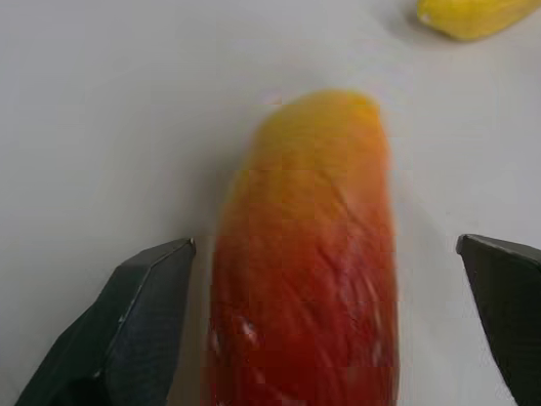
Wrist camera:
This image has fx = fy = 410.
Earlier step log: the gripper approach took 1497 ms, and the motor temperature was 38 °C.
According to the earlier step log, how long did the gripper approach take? 1497 ms
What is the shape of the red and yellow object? It is elongated with a rounded upper end.
The spot @ [307, 313] is how far from the camera? (in millimeters) 71
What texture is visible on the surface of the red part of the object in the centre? Wrinkled and glossy
Let me know the depth of the spot at pixel [299, 203]. (in millimeters) 83
Camera-to-spot at pixel [503, 349] range? (in millimeters) 78
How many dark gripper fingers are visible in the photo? There are two dark gripper fingers visible.
